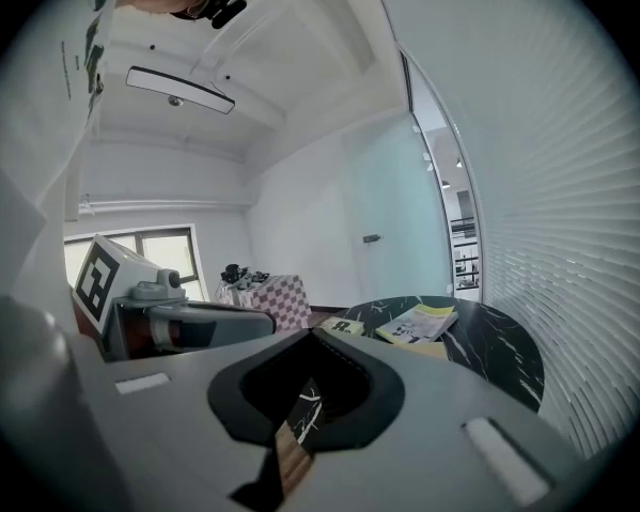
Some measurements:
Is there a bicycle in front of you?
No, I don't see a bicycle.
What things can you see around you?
Round black table, booklets, checkered cloth, window, ceiling light, door, blinds, box with a black-and-white marker.
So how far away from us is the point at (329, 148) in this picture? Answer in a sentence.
The distance between the lens and the point at (329, 148) is 1.89m.
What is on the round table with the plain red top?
The round table's top is actually black with white streaks, and it has a magazine or booklet on it.
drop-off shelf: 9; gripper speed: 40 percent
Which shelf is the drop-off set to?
Shelf 9.
